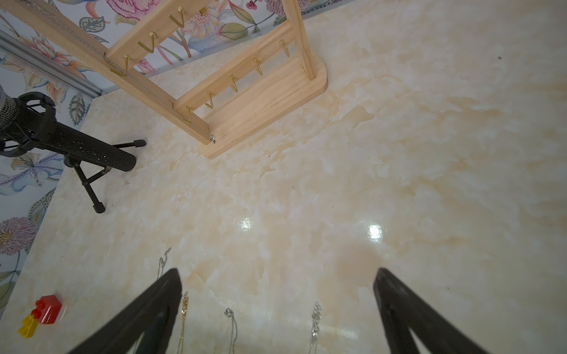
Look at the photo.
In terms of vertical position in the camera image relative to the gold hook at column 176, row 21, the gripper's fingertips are further down.
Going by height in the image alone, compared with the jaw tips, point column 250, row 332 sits lower.
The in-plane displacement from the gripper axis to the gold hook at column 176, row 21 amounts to 4 inches left and 5 inches up.
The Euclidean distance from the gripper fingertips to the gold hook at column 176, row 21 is 10 inches.
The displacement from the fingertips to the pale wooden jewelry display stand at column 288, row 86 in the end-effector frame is 1 inch right, 2 inches up and 11 inches forward.
